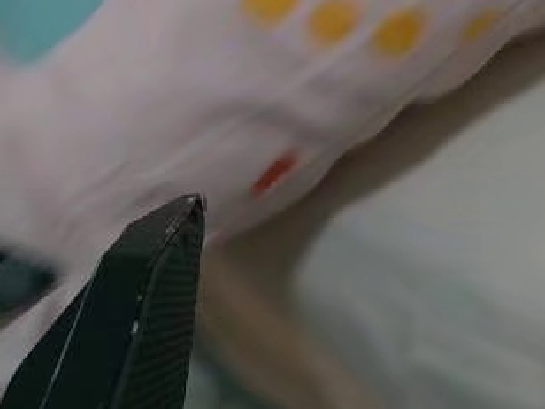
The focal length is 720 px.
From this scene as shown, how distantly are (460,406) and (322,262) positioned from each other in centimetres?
7.3

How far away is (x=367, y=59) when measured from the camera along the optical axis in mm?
208

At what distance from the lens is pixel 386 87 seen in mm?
214

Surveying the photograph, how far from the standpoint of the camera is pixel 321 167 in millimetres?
232

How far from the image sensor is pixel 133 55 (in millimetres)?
203

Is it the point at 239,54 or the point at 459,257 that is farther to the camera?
the point at 459,257

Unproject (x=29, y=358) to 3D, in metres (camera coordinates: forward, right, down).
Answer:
(0.079, -0.025, 0.016)

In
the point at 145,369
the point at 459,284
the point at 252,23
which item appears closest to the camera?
the point at 145,369

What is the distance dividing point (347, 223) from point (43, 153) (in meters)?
0.12

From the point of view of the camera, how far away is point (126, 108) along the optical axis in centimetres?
20.4

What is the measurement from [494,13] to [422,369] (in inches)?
5.03

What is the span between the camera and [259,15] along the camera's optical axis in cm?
20.2

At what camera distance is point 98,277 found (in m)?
0.09

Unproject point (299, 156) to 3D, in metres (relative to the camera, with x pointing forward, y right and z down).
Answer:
(0.221, 0.008, -0.015)

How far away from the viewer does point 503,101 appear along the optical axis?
274 millimetres

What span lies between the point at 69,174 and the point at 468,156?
143mm

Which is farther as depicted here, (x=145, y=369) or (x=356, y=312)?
(x=356, y=312)

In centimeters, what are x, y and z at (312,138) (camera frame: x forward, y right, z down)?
(21.8, 1.2, -2.0)

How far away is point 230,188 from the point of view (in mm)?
217

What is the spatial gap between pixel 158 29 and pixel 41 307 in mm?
82

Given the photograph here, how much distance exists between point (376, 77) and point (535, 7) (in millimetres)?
59

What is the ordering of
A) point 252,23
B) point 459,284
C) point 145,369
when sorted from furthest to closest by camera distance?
point 459,284 → point 252,23 → point 145,369
